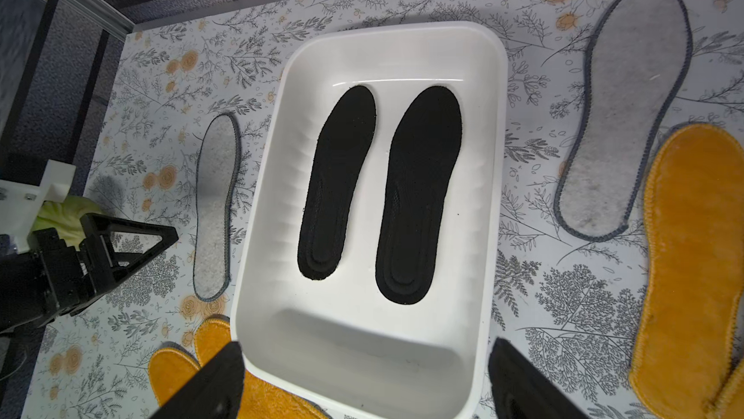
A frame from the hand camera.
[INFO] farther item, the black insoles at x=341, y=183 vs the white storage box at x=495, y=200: the black insoles
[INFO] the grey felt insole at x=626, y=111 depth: 28.5 centimeters
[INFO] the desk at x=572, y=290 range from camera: 27.2 centimeters
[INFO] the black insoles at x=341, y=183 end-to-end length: 23.3 centimeters
